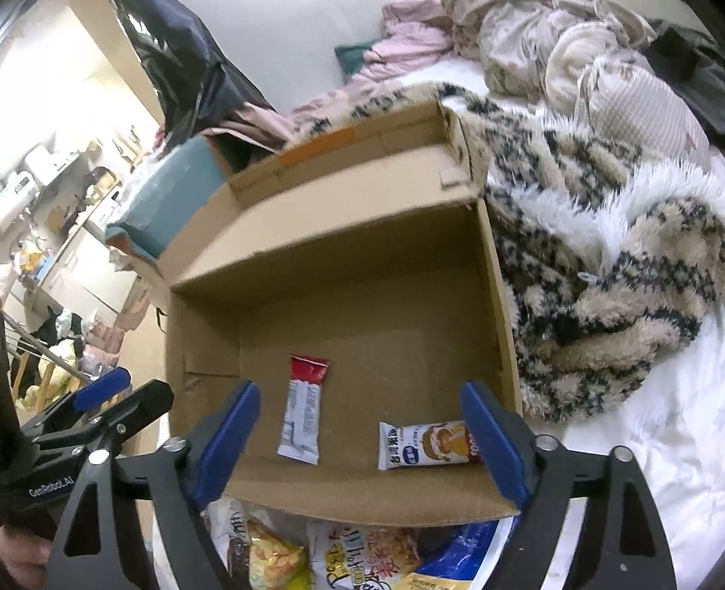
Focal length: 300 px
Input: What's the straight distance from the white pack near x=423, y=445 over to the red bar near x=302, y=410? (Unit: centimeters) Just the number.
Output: 11.3
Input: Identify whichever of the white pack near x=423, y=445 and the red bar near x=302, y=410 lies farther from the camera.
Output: red bar
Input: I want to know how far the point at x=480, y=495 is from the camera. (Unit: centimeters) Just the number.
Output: 14.1
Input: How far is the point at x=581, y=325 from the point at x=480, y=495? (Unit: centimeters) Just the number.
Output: 12.6
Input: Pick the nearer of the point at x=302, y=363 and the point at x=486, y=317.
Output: point at x=486, y=317
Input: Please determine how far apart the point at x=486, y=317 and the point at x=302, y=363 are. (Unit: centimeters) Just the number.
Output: 17.1
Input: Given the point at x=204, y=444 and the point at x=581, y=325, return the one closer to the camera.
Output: point at x=204, y=444
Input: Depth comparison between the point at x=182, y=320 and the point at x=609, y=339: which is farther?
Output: point at x=182, y=320
